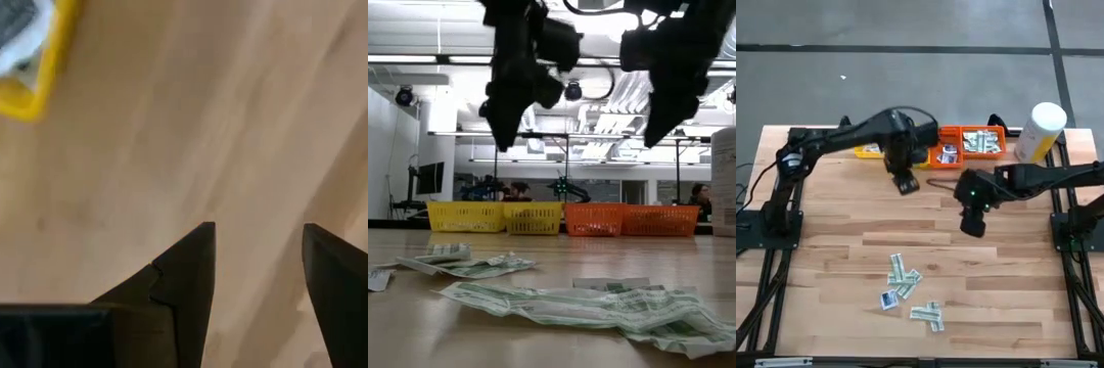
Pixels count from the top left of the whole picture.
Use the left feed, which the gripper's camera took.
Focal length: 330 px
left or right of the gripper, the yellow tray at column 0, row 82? left
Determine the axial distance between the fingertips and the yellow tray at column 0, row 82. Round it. 7 centimetres
